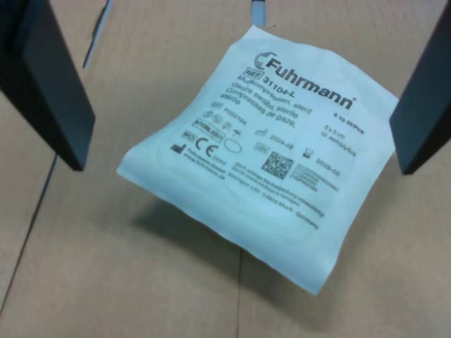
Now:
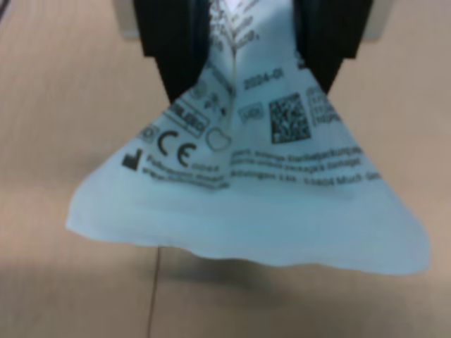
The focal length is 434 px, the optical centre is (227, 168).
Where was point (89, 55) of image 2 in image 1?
[172, 66]
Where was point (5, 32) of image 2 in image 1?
[102, 44]
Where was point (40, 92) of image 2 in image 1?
[136, 95]
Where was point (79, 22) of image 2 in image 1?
[161, 39]
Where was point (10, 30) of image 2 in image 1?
[106, 42]
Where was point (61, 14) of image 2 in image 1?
[146, 31]
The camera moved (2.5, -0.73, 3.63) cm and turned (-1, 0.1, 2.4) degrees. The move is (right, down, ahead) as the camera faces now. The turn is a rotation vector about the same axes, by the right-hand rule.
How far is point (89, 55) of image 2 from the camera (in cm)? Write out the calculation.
Same point in image 1: (172, 66)
Lens distortion: small
With the camera's turn undone = (172, 66) rotated by (1, -0.1, -2.4) degrees = (167, 60)
Parallax in x = 167 - 89 = 78 px
Pixels from centre = 167 - 227 = -60 px
Depth = (focal length · move right - pixels from centre · move ahead) / parallax = (434 · 2.5 - (-60) · 3.63) / 78 = (1085 - (-217.8)) / 78 = 1302.8 / 78 = 16.7 cm
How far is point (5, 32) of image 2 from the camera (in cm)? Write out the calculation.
Same point in image 1: (102, 44)
Lens distortion: small
With the camera's turn undone = (102, 44) rotated by (1, -0.1, -2.4) degrees = (95, 41)
Parallax in x = 95 - 5 = 90 px
Pixels from centre = 95 - 227 = -132 px
Depth = (focal length · move right - pixels from centre · move ahead) / parallax = (434 · 2.5 - (-132) · 3.63) / 90 = (1085 - (-479.16)) / 90 = 1564.16 / 90 = 17.4 cm
